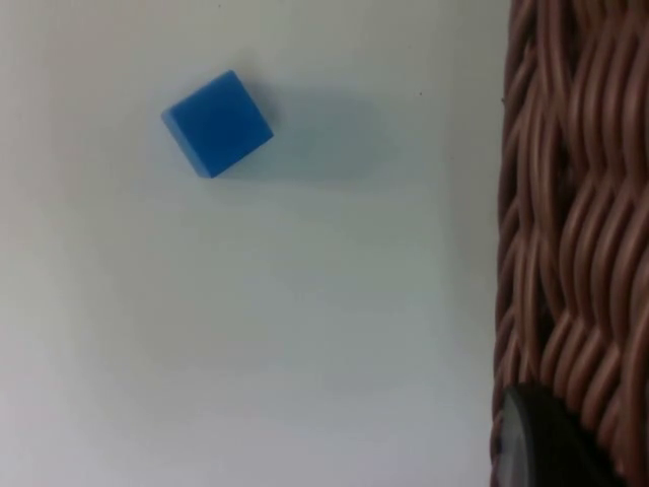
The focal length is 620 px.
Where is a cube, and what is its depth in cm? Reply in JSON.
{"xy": [217, 123], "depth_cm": 24.2}
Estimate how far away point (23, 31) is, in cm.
23.8
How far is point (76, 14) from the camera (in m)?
0.244
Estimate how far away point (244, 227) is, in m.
0.275
